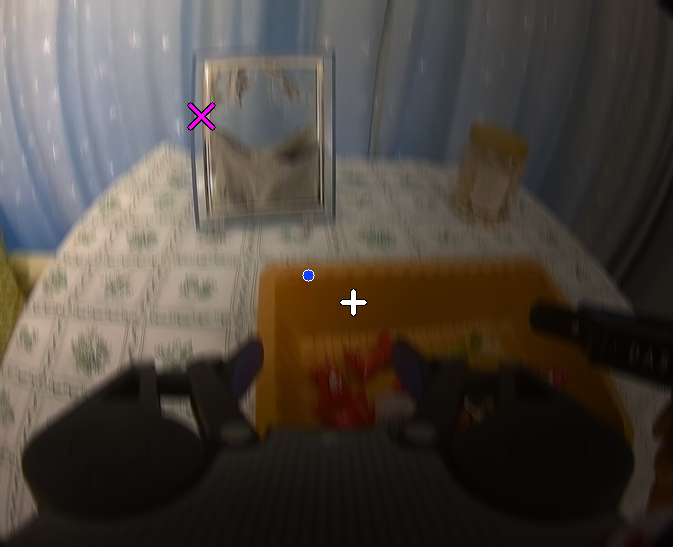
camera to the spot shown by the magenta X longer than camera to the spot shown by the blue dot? yep
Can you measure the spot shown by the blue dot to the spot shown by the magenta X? Around 9.4 inches.
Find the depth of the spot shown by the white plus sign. Its depth is about 10.1 inches.
